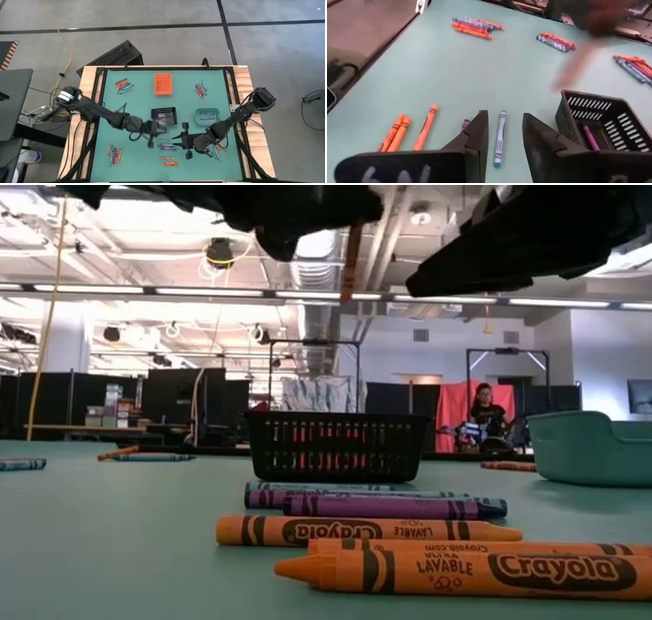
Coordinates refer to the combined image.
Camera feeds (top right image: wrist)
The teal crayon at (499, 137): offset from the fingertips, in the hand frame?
0.000 metres to the left; 0.081 metres down; 0.091 metres forward
